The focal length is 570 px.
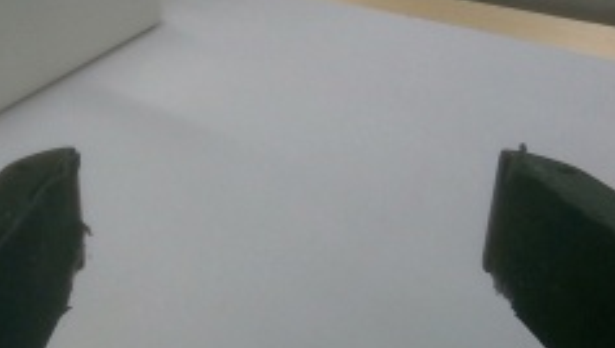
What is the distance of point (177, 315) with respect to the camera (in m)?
0.26

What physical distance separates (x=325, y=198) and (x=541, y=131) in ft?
0.47

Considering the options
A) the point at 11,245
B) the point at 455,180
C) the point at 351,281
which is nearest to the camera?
the point at 11,245

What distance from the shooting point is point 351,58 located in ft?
1.43

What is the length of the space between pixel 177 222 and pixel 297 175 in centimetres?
7.5

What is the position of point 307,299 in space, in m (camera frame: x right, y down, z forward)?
(-0.001, 0.059, 0.270)

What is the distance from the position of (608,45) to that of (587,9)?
5.427 ft

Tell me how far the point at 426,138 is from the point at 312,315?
0.482ft

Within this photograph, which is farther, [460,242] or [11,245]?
[460,242]

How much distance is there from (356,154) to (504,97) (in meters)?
0.12

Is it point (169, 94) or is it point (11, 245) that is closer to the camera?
point (11, 245)

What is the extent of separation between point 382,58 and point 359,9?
87mm

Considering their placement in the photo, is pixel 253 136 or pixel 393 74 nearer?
pixel 253 136

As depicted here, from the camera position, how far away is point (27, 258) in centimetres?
7.0

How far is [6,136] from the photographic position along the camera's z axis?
36.1cm

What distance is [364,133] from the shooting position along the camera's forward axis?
1.196ft

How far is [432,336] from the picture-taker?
257 mm

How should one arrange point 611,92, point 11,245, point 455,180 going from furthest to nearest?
point 611,92 → point 455,180 → point 11,245

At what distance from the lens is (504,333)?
0.26 m

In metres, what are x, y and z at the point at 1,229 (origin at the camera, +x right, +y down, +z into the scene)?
(-0.037, 0.007, 0.065)

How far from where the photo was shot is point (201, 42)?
0.46m

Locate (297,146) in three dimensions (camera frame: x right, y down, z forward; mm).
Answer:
(-7, -17, 354)

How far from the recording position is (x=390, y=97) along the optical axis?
15.52 inches
